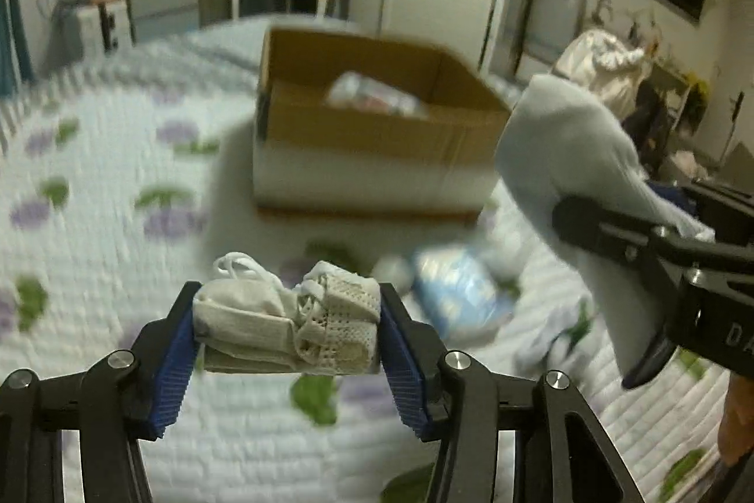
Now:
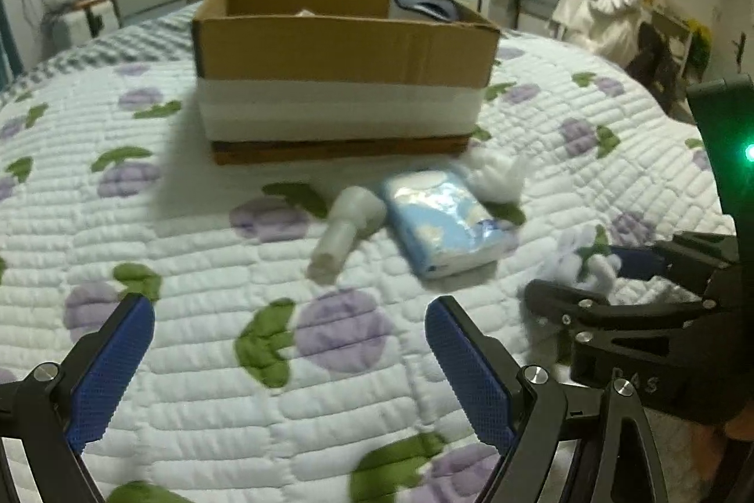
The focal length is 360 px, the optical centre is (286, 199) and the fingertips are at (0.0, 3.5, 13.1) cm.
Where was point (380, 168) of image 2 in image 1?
[404, 234]
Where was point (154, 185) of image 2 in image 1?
[201, 230]
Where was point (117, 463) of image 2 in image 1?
[184, 491]
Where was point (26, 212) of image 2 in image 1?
[65, 239]
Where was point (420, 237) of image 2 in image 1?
[440, 312]
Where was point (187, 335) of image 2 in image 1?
[246, 381]
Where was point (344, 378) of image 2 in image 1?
[382, 419]
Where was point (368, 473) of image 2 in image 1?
[396, 491]
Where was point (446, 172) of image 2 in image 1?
[462, 251]
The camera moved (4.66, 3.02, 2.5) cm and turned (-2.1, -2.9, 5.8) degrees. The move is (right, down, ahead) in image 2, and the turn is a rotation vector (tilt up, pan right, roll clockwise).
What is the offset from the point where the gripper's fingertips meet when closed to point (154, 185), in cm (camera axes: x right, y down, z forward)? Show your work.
Same point in image 1: (201, 230)
Lens distortion: too large to triangulate
Estimated depth ≈ 24.7 cm
Right of the camera ≈ -9.5 cm
Down from the camera ≈ -1.0 cm
From the fingertips = (right, down, depth) − fingertips = (-9.5, -1.0, 24.7) − (0.0, 3.5, 13.1) = (-9.5, -4.5, 11.6) cm
Between the fingers? no
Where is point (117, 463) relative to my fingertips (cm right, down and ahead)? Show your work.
Same point in image 1: (184, 491)
Lens distortion: too large to triangulate
Estimated depth ≈ 11.9 cm
Right of the camera ≈ -7.8 cm
Down from the camera ≈ 12.2 cm
From the fingertips = (right, down, depth) − fingertips = (-7.8, 12.2, 11.9) − (0.0, 3.5, 13.1) = (-7.8, 8.7, -1.2) cm
Between the fingers? no
